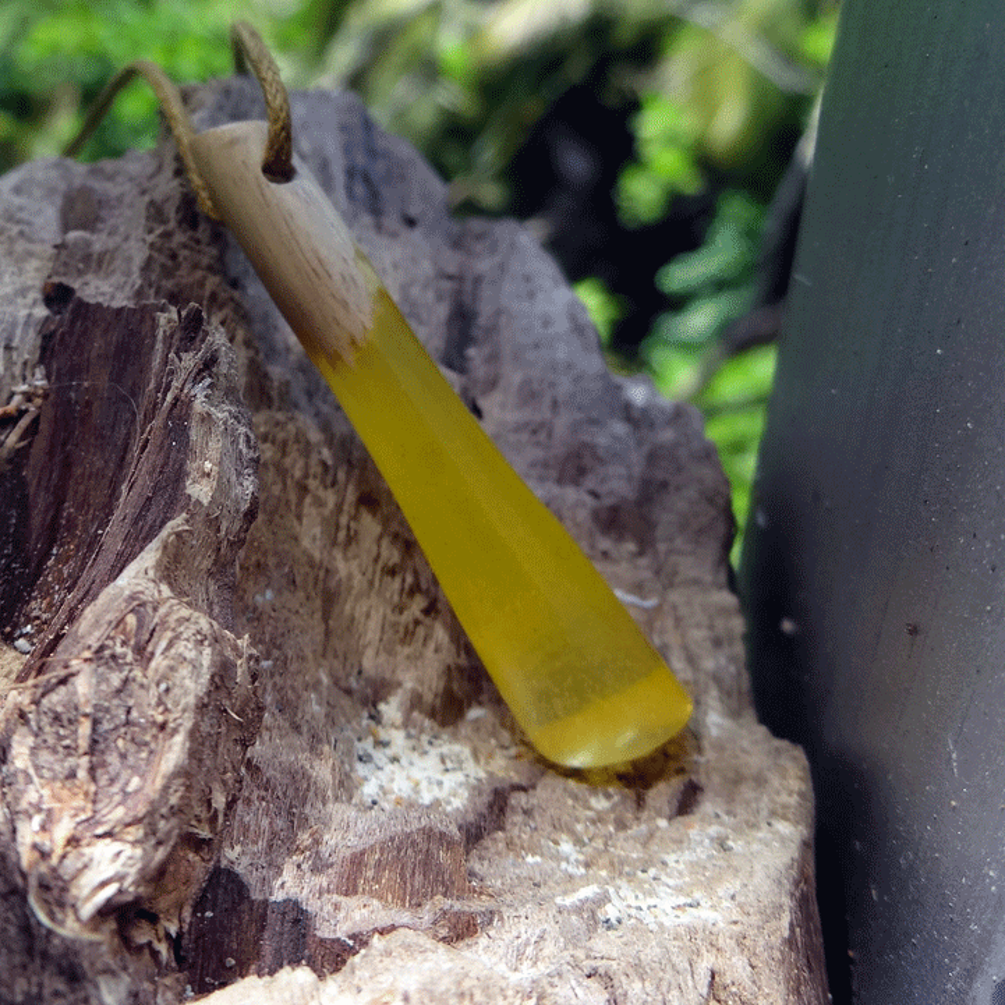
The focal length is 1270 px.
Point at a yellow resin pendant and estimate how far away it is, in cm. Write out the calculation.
Location: (450, 480)
Endpoints: (216, 128), (634, 753)
Size in the image = √((634 − 216)² + (753 − 128)²) = 752 px
True size ≈ 5.7 cm
Distance = focal length × true size ÷ size in the image = 1270 × 5.7 ÷ 752 = 9.6 cm
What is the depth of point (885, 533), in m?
0.09
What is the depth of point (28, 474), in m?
0.09
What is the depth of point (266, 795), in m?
0.09
